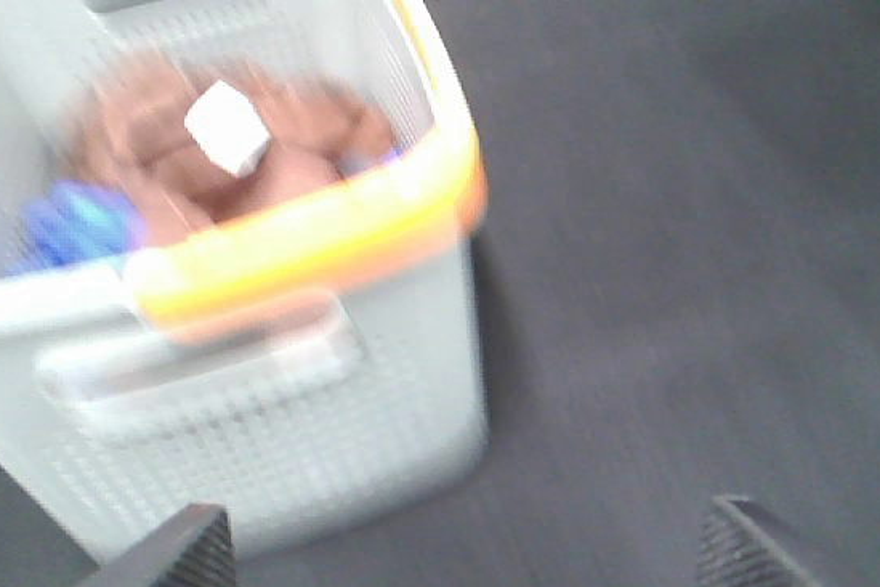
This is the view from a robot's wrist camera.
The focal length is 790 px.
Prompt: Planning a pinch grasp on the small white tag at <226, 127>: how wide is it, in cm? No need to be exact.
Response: 5

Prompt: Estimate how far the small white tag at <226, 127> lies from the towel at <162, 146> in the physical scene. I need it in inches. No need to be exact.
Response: 2

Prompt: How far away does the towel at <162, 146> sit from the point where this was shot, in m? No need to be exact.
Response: 0.47

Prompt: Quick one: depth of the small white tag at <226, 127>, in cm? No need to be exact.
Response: 45

